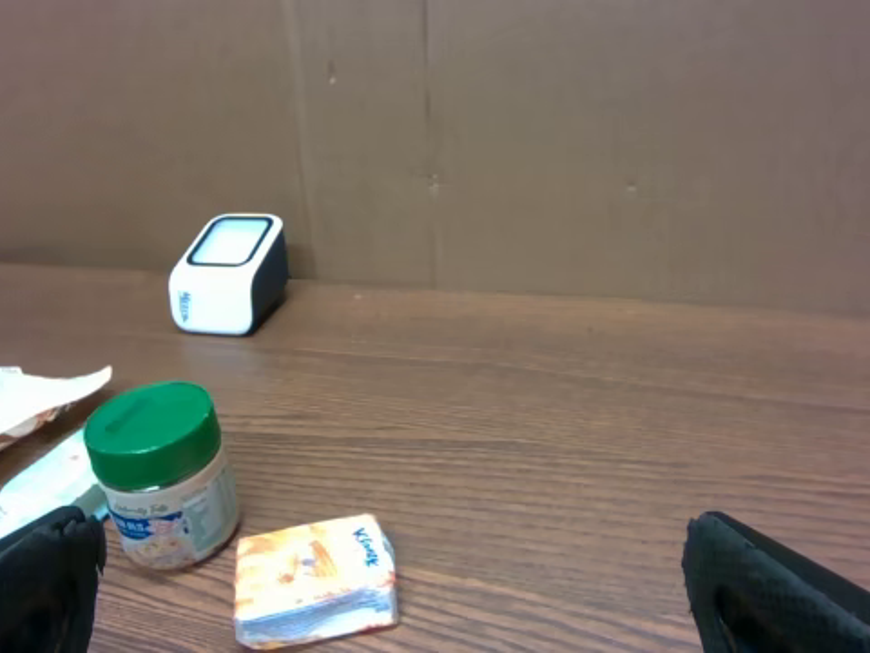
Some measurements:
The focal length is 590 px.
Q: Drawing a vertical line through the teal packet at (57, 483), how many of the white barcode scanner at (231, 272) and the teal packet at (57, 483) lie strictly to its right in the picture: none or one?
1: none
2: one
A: 2
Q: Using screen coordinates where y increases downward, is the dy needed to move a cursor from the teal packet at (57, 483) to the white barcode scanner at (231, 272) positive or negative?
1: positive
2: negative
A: 2
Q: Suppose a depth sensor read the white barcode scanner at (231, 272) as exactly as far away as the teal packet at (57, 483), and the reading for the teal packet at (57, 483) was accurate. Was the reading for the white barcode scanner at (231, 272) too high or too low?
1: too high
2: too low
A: 2
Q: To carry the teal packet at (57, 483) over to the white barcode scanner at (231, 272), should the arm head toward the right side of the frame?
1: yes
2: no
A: 1
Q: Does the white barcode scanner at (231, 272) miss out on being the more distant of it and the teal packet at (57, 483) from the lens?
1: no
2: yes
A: 1
